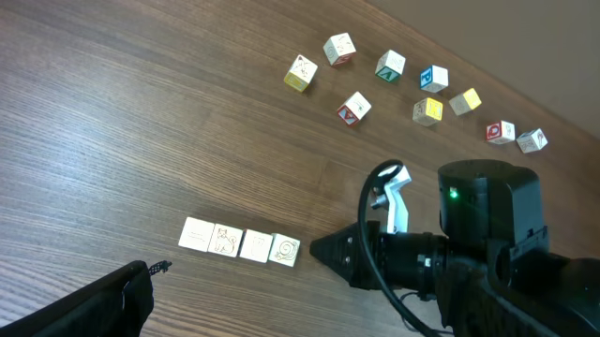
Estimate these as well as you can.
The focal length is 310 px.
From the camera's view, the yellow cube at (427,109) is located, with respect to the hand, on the right.
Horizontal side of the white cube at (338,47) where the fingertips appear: left
